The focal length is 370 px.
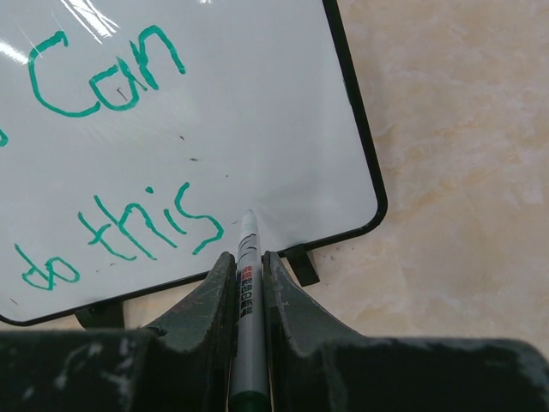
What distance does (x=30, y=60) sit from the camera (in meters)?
0.173

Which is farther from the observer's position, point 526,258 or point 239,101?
point 526,258

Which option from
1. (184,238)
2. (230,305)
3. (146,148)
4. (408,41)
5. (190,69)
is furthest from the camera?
(408,41)

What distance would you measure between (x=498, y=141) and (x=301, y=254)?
0.529 feet

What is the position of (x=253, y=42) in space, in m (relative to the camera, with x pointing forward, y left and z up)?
(0.171, 0.010, 0.075)

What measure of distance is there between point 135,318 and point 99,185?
123mm

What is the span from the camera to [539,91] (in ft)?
0.875

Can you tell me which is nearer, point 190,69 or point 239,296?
point 239,296

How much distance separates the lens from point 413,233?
256 mm

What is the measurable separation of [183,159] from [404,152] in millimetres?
164

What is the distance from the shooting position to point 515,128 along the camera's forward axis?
26.2 centimetres

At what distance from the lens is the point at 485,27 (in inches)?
11.58

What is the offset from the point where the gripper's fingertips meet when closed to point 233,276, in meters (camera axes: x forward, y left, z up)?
(-0.037, 0.004, 0.000)

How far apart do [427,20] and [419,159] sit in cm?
12.7

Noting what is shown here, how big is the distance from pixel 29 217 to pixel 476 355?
0.839 feet

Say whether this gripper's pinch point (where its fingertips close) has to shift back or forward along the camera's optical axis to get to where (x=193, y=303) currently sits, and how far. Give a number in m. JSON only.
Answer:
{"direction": "back", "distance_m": 0.058}

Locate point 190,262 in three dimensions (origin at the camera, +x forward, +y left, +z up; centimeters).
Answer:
(24.2, 5.6, -3.7)

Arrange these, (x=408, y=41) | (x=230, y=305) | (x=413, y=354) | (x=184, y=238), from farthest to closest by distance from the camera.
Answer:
1. (x=408, y=41)
2. (x=184, y=238)
3. (x=230, y=305)
4. (x=413, y=354)

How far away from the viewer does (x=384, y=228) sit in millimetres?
261

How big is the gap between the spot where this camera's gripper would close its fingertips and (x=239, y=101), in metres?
0.083

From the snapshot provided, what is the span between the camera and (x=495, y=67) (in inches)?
11.05

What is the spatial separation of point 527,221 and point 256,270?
206 mm

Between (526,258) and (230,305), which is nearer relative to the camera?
(230,305)

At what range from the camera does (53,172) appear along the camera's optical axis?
8.13 inches

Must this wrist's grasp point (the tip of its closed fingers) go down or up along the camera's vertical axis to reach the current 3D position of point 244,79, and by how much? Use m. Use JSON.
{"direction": "up", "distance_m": 0.083}

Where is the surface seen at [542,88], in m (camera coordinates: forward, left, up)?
(0.267, -0.190, 0.083)

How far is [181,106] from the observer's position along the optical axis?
0.613 ft
